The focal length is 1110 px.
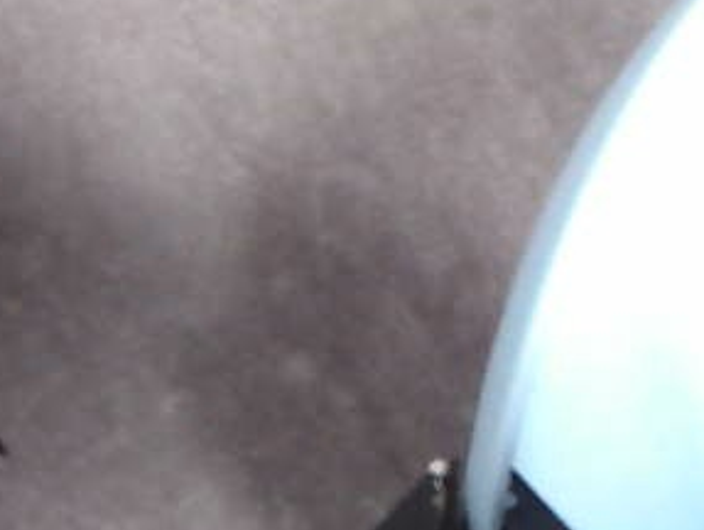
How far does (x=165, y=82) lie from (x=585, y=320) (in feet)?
0.532

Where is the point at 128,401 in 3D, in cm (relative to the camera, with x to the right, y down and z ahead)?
(-4.8, 2.9, 24.7)

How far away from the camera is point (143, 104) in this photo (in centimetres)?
27.5

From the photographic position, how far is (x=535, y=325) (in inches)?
4.59

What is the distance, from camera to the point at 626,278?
0.149m

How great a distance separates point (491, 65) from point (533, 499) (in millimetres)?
204

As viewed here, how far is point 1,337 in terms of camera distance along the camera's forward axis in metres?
0.248

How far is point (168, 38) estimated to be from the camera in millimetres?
284

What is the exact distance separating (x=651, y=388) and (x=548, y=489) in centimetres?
2.3

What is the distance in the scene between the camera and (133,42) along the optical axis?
0.281 metres

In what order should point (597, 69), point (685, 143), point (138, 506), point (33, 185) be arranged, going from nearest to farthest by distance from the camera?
point (685, 143)
point (138, 506)
point (33, 185)
point (597, 69)

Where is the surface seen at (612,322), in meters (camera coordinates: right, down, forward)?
(0.035, 0.008, 0.148)

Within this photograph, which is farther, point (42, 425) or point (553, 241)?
point (42, 425)

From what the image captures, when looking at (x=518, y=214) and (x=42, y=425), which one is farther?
(x=518, y=214)

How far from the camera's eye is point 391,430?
26.0cm

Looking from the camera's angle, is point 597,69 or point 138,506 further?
point 597,69

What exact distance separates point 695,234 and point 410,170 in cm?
13.7

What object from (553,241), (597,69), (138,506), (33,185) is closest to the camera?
(553,241)

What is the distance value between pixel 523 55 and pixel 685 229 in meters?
0.164

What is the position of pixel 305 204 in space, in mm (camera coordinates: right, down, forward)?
(-11, -15, 275)

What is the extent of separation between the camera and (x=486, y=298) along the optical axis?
0.279 metres

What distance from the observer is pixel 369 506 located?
0.828ft
